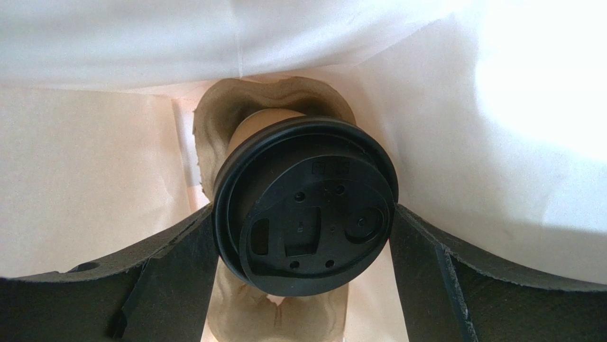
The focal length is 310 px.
[request] how far away is the black lid from the camera in this shot
In cm, please.
[reply] 11.4 cm.
[request] How much jaw opening does the black lid require, in cm?
[reply] 7.3 cm.
